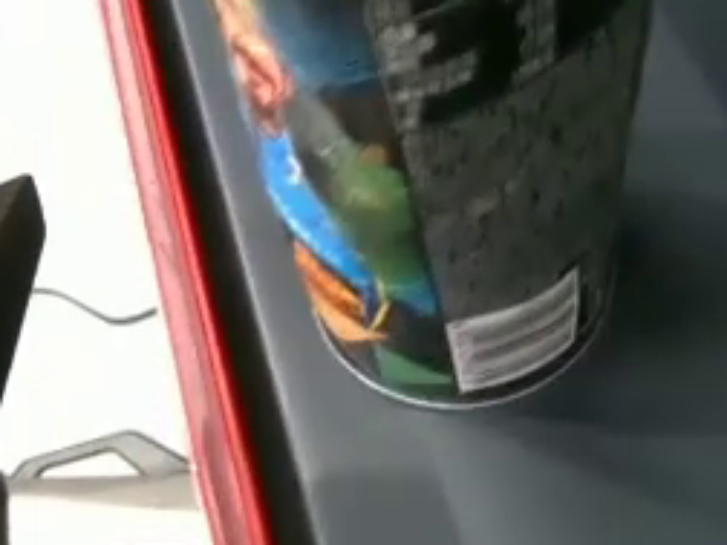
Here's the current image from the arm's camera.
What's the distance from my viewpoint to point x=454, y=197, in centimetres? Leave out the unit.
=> 12.8
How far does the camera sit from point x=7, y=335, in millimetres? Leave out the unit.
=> 112
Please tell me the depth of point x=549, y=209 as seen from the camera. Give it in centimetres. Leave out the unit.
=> 14.0
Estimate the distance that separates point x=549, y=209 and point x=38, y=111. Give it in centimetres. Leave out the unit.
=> 152.2
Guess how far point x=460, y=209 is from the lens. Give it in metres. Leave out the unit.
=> 0.130
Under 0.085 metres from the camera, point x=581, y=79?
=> no
